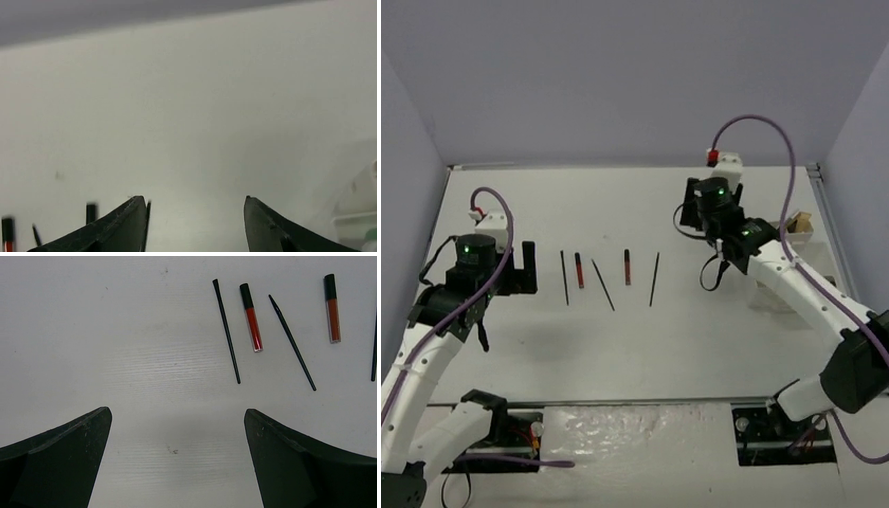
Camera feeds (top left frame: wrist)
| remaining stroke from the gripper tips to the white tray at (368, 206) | 5.7cm |
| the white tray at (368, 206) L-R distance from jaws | right: 16.7cm |
